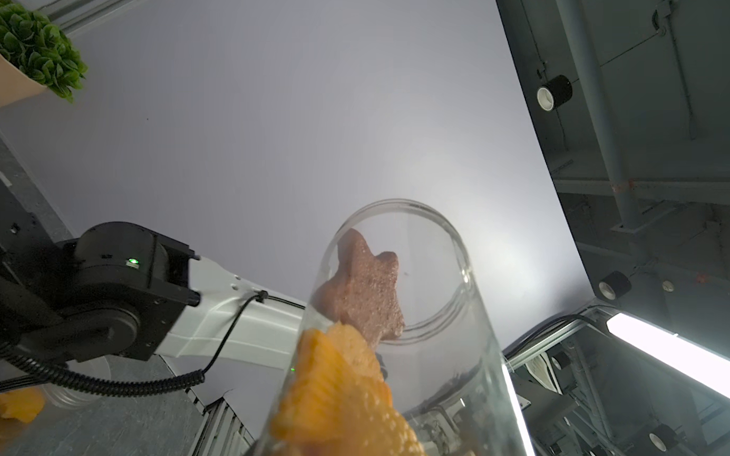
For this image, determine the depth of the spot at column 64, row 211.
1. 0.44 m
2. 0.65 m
2
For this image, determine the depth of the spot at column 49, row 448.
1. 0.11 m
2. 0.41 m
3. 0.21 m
2
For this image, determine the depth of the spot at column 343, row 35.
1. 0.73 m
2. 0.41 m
1
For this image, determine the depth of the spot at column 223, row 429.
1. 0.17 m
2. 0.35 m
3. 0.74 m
3
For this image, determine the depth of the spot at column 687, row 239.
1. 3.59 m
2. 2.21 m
2
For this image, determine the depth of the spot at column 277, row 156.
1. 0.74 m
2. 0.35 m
1
